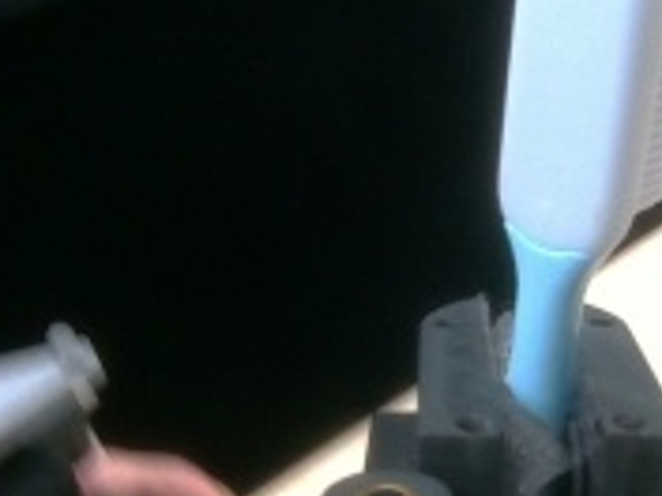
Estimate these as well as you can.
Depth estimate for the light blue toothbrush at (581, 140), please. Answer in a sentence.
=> That's 7.3 cm.
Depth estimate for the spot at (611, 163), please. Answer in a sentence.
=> That's 7.3 cm.
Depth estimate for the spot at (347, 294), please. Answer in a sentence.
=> That's 54.5 cm.
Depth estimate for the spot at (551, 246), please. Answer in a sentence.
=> That's 7.8 cm.
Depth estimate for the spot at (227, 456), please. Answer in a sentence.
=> That's 50.4 cm.
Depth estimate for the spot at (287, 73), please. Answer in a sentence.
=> That's 51.5 cm.
